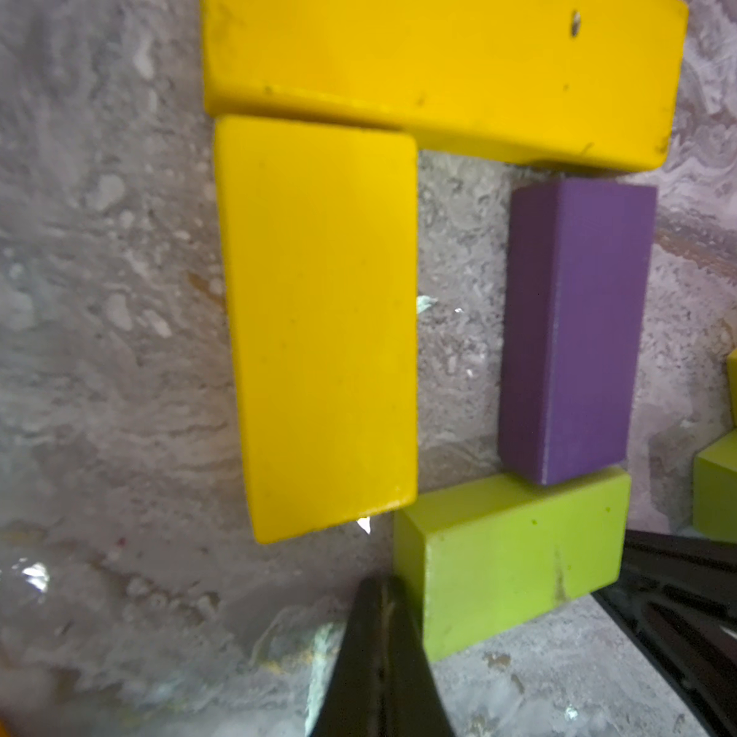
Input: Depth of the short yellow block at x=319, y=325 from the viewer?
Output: 6.4 centimetres
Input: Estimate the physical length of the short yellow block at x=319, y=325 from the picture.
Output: 6.0 centimetres
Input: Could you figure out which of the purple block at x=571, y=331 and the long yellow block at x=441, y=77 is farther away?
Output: the purple block
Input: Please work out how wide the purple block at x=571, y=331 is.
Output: 3.1 centimetres
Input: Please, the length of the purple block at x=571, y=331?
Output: 6.0 centimetres
